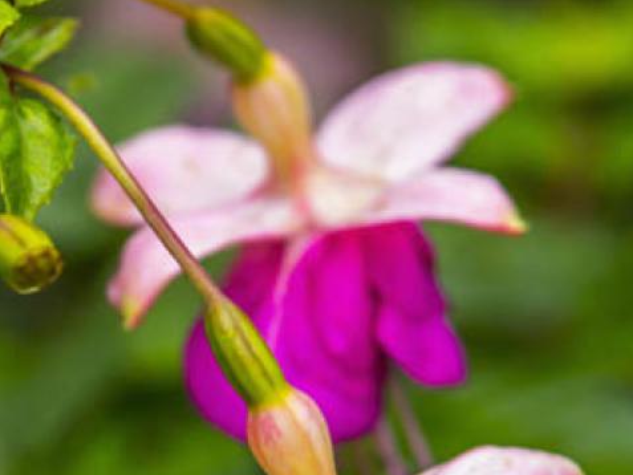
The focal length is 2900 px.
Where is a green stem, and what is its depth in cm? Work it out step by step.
Pixel: (124, 179)
Opposite edges: (9, 65), (222, 301)
Size in the image = √((222 − 9)² + (301 − 65)²) = 318 px
Real size ≈ 3.5 cm
Distance from the camera = focal length × real size / size in the image = 2900 × 3.5 / 318 = 31.9 cm
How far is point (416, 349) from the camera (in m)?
0.360
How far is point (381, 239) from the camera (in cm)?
36.4
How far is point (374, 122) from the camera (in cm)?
37.9
